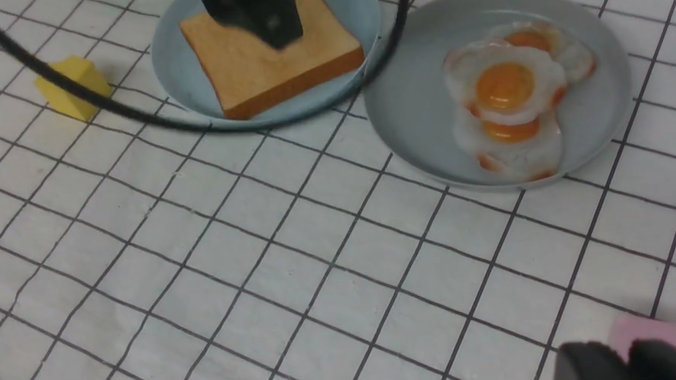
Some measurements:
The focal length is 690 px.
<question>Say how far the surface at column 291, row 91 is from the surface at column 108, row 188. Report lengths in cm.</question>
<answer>16 centimetres</answer>
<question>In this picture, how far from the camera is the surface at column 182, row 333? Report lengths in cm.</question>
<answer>45 centimetres</answer>
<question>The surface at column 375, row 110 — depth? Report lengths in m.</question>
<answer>0.51 metres</answer>
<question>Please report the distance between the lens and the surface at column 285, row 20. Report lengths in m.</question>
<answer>0.42 metres</answer>
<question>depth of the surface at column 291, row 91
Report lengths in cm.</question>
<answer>54 centimetres</answer>
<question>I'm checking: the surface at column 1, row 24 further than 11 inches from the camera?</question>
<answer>Yes</answer>
